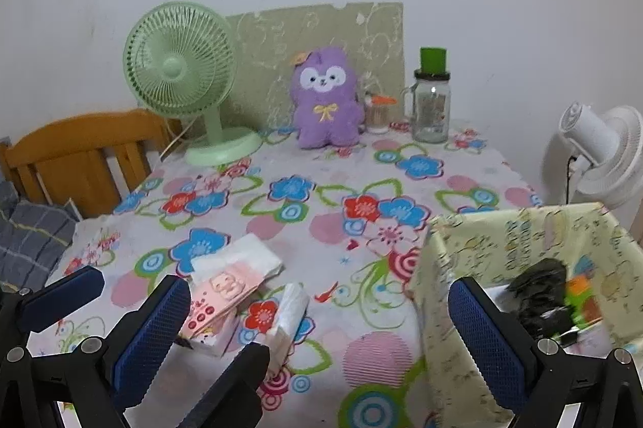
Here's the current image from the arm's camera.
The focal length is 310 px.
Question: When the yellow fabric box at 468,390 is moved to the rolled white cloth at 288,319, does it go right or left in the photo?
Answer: Left.

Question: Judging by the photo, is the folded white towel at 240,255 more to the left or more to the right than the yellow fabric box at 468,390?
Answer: Left.

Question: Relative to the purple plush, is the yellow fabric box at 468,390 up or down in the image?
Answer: Down.

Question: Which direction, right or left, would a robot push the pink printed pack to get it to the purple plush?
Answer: Right.

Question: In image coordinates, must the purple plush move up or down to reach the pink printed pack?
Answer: Down.

